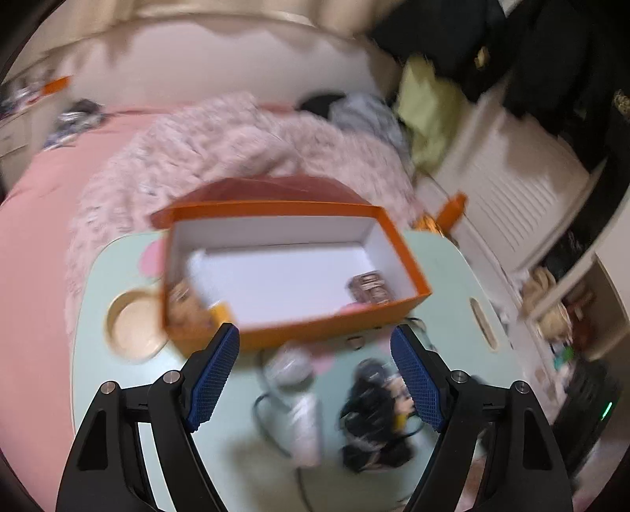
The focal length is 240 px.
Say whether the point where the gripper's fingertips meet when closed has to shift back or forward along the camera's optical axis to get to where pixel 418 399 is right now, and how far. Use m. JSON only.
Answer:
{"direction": "back", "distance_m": 0.056}

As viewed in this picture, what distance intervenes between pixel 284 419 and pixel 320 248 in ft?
0.67

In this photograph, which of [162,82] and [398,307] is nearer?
[398,307]

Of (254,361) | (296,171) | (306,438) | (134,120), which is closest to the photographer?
(306,438)

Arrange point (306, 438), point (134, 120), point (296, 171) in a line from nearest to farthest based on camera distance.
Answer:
point (306, 438)
point (296, 171)
point (134, 120)

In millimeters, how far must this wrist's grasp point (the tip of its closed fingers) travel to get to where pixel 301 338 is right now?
88

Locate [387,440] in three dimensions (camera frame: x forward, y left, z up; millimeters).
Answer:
(151, -60, -142)

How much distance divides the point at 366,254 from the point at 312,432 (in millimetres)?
228

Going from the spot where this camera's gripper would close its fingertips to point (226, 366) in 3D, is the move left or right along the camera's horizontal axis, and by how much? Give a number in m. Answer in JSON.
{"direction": "left", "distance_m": 0.037}

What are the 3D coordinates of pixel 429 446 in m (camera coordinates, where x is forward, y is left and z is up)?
(0.181, -0.124, -0.194)

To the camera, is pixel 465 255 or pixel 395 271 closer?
pixel 395 271

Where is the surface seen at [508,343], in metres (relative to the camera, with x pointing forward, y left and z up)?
(0.301, -0.335, -0.136)

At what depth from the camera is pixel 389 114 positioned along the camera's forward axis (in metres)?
0.97

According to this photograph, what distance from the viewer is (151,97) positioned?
0.82m

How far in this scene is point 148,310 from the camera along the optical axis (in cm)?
20.5

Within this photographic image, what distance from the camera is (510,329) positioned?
578mm

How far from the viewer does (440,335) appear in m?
0.28

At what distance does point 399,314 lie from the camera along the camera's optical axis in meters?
0.24

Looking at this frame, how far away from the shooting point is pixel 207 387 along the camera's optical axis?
2.89 inches

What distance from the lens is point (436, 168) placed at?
0.88m

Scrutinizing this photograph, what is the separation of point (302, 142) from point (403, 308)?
75.3 cm

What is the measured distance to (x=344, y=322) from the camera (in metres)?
0.20

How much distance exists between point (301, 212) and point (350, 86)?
4.032ft

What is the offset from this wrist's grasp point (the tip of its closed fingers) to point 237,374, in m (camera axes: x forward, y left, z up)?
(0.062, 0.067, -0.063)

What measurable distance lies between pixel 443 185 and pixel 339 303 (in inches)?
34.13

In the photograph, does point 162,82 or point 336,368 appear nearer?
point 336,368

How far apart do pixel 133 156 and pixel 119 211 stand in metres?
0.27
